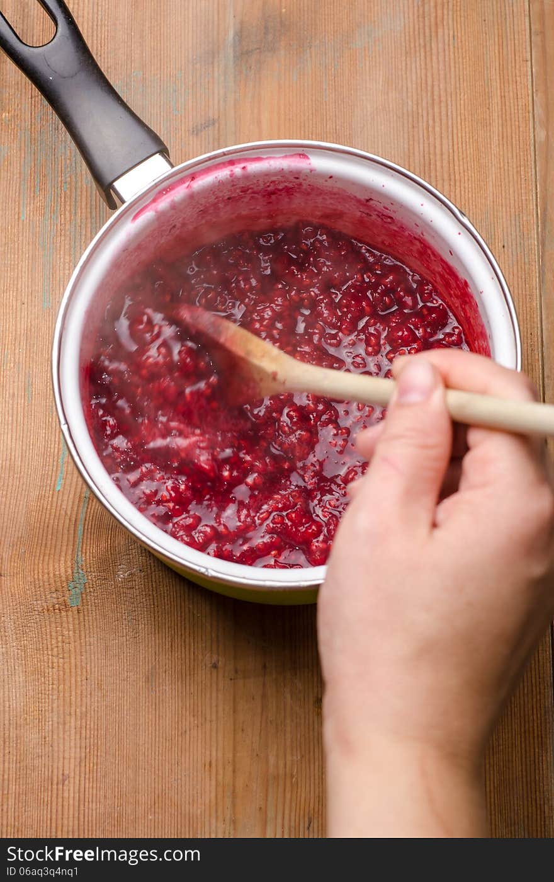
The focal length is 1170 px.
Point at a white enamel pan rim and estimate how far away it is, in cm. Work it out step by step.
Location: (112, 492)
Opposite edges: (140, 542), (351, 150)
Size in pixels = sqrt((351 - 140)^2 + (542 - 150)^2) = 445 px
Actual size: about 16.5 cm
Distance = focal length * actual size / size in pixels = 1170 * 16.5 / 445 = 43.4 cm
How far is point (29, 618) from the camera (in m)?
0.518
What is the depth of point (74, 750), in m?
0.511
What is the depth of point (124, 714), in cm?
51.2
